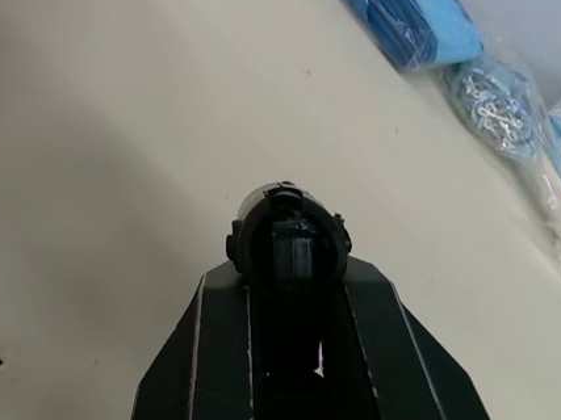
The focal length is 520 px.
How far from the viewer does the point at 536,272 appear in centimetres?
43.7

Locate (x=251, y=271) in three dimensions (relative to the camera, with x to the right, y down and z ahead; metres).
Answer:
(-0.005, 0.009, 0.078)

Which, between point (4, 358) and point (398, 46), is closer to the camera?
point (4, 358)

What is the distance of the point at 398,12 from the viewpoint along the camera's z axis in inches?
16.17

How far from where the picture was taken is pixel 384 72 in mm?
446

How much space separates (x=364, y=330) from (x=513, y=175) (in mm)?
444

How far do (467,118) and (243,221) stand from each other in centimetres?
43.7

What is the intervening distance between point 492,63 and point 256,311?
45.3 centimetres

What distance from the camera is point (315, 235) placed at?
0.263ft

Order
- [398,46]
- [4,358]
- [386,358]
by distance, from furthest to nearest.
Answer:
[398,46] → [4,358] → [386,358]

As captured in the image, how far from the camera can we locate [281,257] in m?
0.078

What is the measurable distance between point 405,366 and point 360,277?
1.7cm

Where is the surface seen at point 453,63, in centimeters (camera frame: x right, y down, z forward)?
(15.0, -12.8, 47.1)

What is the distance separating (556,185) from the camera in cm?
46.3

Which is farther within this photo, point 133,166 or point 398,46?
point 398,46

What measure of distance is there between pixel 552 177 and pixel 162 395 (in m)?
0.478

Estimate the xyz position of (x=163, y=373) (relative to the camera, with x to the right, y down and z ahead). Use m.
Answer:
(-0.015, 0.021, 0.064)

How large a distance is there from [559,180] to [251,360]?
18.59 inches

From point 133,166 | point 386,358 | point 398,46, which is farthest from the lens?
point 398,46

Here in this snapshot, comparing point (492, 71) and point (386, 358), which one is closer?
point (386, 358)

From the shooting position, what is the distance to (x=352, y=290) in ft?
0.251

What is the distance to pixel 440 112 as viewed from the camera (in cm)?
47.4

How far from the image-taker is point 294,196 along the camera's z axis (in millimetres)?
81
